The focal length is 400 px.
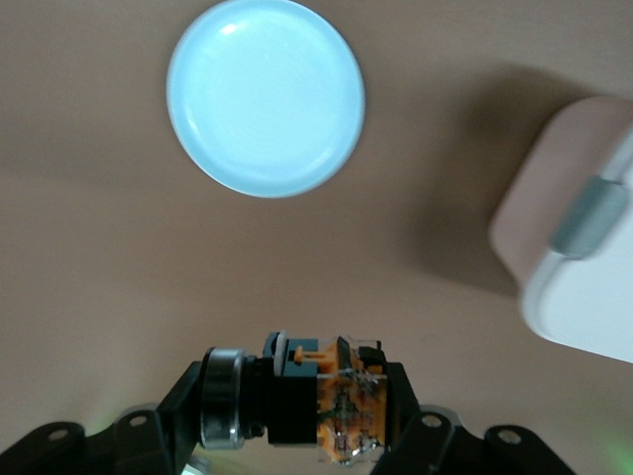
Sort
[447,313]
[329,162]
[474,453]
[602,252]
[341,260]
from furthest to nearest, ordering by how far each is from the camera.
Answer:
[447,313] → [341,260] → [329,162] → [602,252] → [474,453]

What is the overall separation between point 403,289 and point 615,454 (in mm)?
563

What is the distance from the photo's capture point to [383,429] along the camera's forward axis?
0.430ft

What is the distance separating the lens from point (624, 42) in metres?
0.39

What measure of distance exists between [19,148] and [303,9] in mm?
321

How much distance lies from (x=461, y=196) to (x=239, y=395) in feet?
1.29

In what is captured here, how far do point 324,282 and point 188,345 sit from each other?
0.21 m

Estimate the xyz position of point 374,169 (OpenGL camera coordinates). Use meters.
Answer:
(0.064, 0.075, -0.437)

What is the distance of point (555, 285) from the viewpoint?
1.075 feet

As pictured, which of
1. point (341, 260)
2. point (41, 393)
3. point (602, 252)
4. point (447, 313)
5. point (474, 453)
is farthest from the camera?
point (41, 393)

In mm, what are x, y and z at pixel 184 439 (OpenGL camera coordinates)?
(-43, -65, -126)

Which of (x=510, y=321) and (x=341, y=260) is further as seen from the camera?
(x=510, y=321)

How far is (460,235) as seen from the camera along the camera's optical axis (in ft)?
1.57

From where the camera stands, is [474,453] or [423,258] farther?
[423,258]

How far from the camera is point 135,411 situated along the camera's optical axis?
4.50 inches

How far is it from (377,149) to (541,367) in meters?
0.43

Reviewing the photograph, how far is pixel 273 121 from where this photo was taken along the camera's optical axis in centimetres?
40.4

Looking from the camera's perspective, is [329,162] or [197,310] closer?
[329,162]

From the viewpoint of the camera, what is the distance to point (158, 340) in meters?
0.53

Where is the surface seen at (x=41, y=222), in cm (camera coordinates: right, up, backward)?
(-31.2, 1.7, -44.8)

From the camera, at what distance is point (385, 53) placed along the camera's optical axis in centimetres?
38.5

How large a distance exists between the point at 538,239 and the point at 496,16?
0.21m

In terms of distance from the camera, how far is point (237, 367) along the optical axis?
134mm
